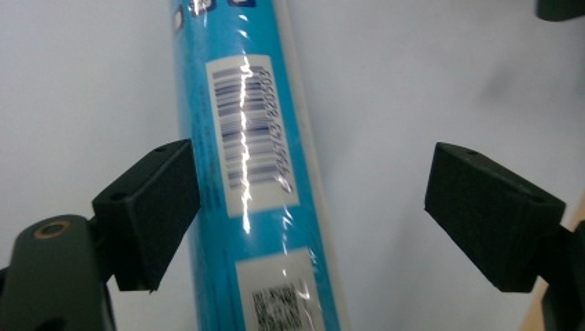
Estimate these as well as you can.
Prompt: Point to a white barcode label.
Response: [250, 135]

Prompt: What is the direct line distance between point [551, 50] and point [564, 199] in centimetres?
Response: The segment joining point [551, 50] and point [564, 199] has a length of 9.5 cm.

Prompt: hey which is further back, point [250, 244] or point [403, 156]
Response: When point [250, 244] and point [403, 156] are compared by camera distance, the farther is point [403, 156].

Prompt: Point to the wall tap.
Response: No wall tap in view, so I can't say.

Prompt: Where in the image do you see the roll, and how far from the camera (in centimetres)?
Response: [242, 88], 11.1 cm

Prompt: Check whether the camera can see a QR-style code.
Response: Yep.

